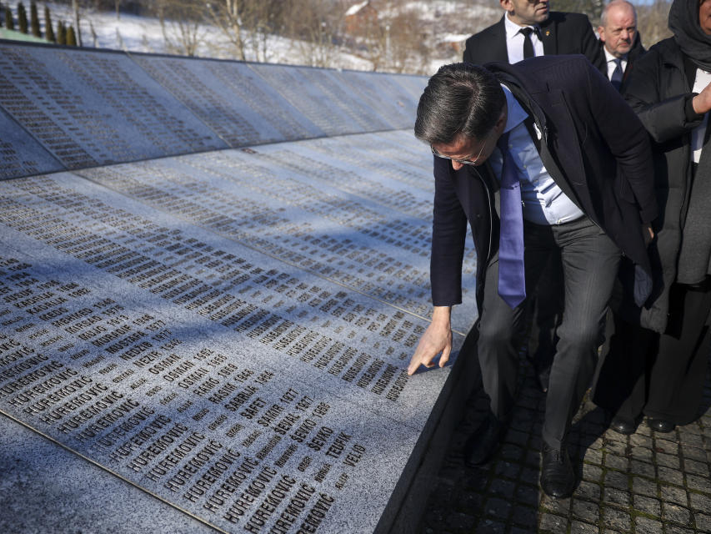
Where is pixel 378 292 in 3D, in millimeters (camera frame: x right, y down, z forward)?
(137, 151, 3205)

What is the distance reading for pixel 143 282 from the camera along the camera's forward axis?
9.03 ft

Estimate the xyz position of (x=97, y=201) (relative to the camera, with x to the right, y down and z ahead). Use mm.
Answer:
(-1754, -446, 3618)

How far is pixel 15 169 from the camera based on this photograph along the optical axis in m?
3.70

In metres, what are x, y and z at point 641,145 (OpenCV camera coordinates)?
(1.20, -0.51, 2.31)

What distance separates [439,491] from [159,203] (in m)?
2.66

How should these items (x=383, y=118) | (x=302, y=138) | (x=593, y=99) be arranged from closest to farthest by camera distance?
1. (x=593, y=99)
2. (x=302, y=138)
3. (x=383, y=118)

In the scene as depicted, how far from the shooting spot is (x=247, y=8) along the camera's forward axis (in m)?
27.8

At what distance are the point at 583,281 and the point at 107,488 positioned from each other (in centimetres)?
199

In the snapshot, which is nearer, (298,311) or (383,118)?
(298,311)

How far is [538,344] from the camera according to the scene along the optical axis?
145 inches

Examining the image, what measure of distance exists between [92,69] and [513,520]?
524cm

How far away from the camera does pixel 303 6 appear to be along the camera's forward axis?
34882 mm

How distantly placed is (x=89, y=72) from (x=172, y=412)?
14.4 ft

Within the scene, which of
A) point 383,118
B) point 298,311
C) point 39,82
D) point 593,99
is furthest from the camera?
point 383,118

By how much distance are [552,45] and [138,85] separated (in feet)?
13.0

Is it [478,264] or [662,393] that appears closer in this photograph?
[478,264]

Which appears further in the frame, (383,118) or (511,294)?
(383,118)

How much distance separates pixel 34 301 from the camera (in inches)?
93.1

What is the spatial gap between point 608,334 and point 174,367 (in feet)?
8.28

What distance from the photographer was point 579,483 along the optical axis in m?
2.74

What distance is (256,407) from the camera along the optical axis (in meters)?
2.11

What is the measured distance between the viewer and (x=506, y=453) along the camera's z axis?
298 centimetres
